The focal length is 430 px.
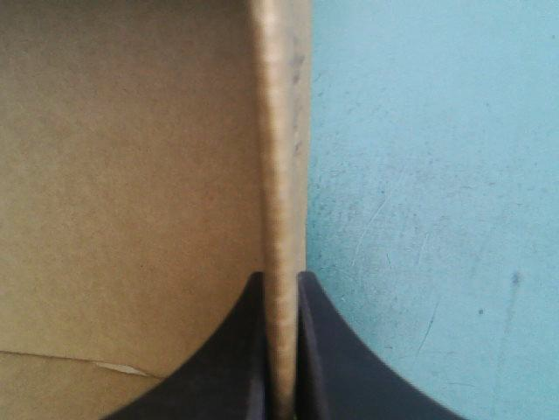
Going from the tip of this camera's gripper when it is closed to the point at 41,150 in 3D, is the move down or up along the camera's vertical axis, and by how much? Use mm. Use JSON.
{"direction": "up", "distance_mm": 48}

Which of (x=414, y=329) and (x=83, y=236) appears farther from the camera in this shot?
(x=414, y=329)

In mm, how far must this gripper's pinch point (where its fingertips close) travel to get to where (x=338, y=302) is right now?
231

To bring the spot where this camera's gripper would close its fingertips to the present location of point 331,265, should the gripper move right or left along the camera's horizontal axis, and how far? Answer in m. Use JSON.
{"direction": "right", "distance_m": 0.042}

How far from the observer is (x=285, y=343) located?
94 millimetres

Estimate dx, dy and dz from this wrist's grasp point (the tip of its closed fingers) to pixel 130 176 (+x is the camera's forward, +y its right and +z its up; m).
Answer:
(0.051, -0.060, 0.037)

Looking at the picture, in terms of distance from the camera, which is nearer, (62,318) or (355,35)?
(62,318)

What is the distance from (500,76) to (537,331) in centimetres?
21.0

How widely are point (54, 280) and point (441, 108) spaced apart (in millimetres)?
320

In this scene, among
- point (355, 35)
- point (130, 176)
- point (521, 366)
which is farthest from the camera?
point (355, 35)

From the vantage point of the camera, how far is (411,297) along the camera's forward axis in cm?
33.8

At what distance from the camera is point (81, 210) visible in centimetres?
18.2

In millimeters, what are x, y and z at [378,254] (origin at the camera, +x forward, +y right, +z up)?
(348, 81, -52)

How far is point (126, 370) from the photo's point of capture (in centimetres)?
20.3

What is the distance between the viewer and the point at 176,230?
17.8cm

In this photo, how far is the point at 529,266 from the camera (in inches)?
13.25

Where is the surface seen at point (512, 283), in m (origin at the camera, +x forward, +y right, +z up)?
(0.334, 0.180, -0.072)

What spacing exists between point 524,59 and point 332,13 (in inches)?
6.84

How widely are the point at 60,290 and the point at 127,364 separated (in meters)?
0.046

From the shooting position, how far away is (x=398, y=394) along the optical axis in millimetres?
67

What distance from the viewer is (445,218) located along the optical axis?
0.351 m

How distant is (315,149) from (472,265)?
15.6 cm

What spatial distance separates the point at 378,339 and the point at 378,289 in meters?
0.037

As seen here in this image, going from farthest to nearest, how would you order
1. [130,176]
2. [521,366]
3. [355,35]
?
1. [355,35]
2. [521,366]
3. [130,176]

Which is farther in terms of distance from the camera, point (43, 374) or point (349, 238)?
point (349, 238)

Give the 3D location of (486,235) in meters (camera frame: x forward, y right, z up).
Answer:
(0.345, 0.165, -0.037)

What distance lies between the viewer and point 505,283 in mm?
335
